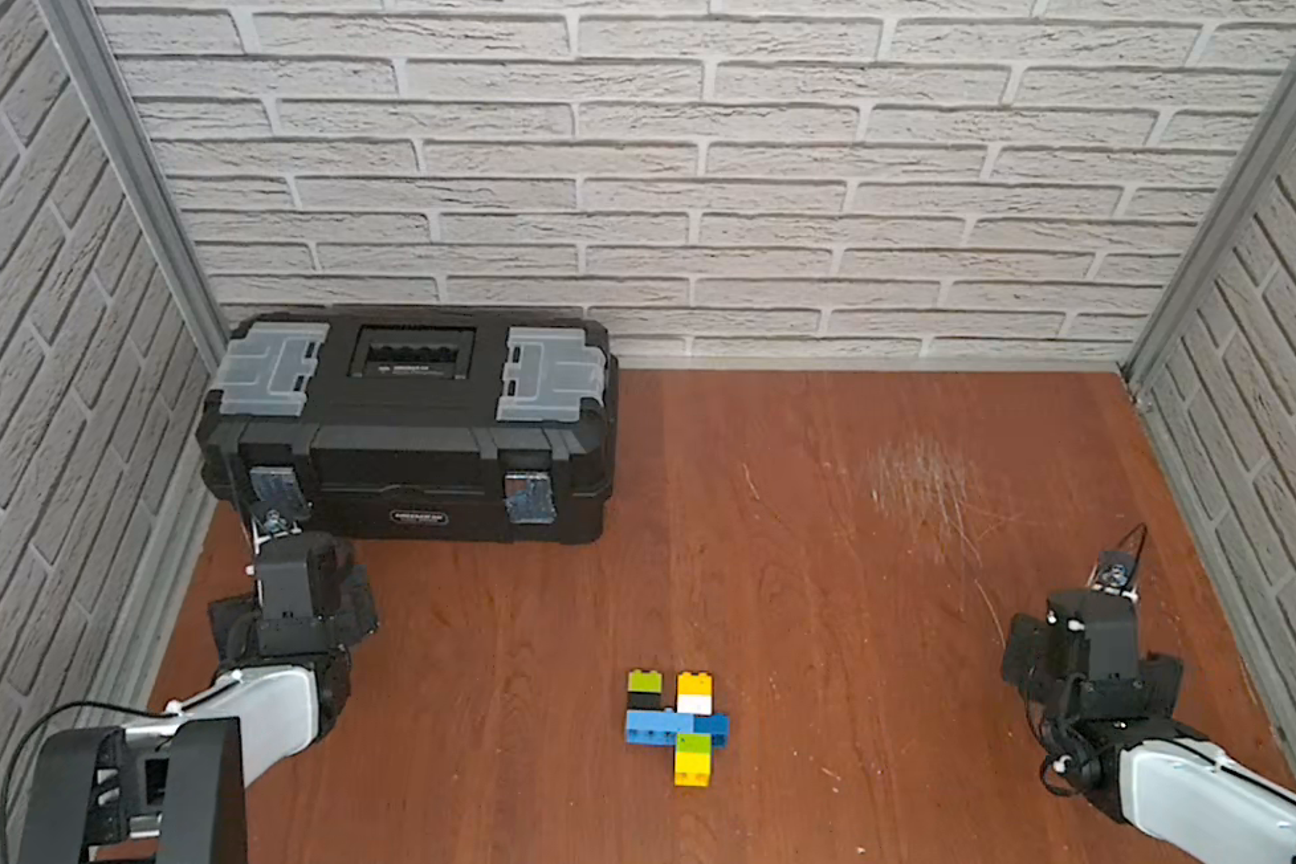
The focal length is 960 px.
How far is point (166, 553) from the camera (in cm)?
110.7
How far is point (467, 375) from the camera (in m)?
0.97
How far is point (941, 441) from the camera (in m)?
1.16
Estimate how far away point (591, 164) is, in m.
1.06
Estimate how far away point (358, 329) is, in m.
1.01
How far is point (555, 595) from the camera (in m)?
1.02
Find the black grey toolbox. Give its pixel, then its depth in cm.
(318, 424), 92.1 cm
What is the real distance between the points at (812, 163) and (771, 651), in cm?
52.9
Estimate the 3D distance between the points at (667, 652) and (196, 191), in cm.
73.3
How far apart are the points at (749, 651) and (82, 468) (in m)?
0.69
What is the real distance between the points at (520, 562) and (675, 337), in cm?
37.7
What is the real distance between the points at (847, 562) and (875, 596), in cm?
5.1
